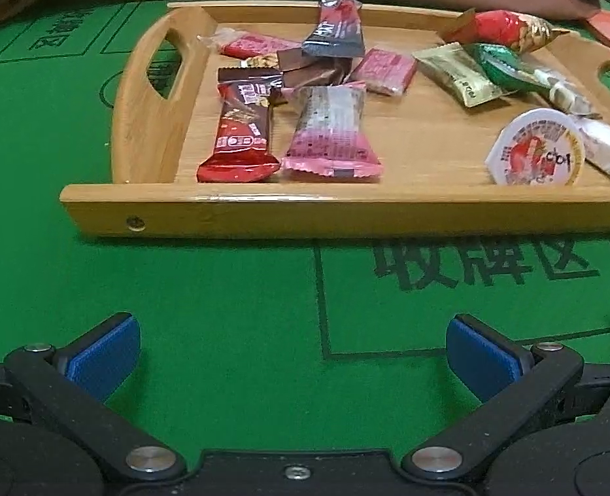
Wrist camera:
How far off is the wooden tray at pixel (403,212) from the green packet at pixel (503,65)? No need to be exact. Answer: Approx. 167mm
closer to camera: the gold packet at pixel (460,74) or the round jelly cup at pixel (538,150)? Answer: The round jelly cup
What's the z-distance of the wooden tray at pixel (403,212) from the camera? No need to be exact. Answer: Approx. 201mm
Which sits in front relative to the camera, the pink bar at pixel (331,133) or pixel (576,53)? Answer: The pink bar at pixel (331,133)
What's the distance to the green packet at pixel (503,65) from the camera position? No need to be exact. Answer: Approx. 291mm
